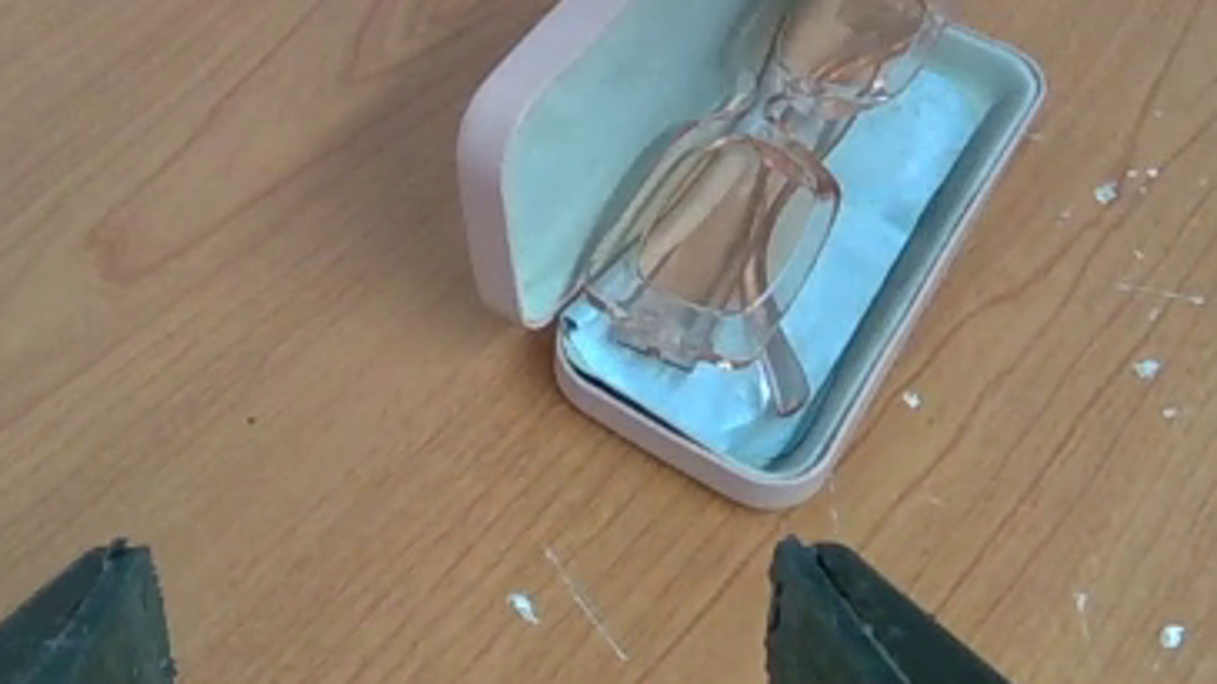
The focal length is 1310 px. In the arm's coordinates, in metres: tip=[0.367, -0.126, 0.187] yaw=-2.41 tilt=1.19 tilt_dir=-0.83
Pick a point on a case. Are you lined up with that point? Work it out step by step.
Case: pixel (661, 31)
Where the gripper would land if it went straight down: below the picture
Offset right in the picture: about 0.044 m
Offset up in the picture: about 0.189 m
Picture right, in the arm's axes = (cos(yaw), sin(yaw)) = (cos(-2.41), sin(-2.41)) = (-0.744, -0.668)
Picture up, in the arm's axes = (-sin(yaw), cos(yaw)) = (0.668, -0.744)
Move = offset right * picture right + offset up * picture up = 0.044 * (-0.744, -0.668) + 0.189 * (0.668, -0.744) = (0.094, -0.170) m
Target = tip + move = (0.367, -0.126) + (0.094, -0.170) = (0.461, -0.296) m
Length of the move = sqrt(0.094^2 + (-0.170)^2) = 0.194 m
Lined up (within 0.02 m)? 0.194 >= 0.02, so no
